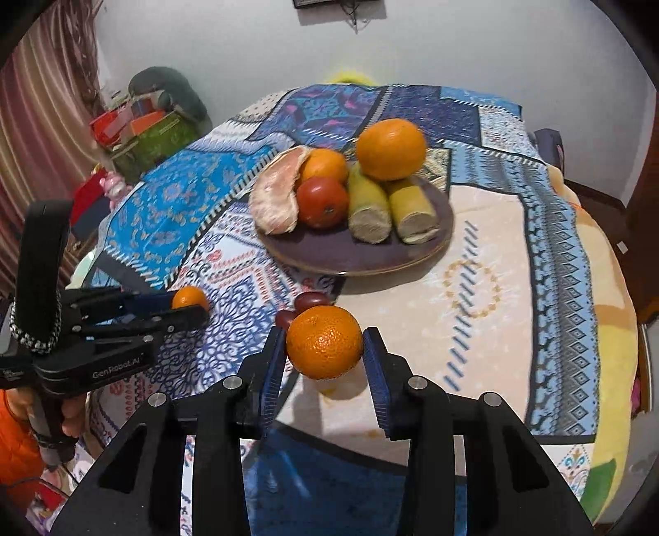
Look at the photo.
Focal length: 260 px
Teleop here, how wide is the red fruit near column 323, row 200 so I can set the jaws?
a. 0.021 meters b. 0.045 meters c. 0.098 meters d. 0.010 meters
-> b.
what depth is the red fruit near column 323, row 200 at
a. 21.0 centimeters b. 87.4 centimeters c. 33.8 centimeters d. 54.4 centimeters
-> a.
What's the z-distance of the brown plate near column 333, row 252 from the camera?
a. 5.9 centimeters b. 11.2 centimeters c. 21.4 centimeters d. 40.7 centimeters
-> c.
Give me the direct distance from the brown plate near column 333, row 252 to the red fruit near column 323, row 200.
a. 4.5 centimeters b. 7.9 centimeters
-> a.
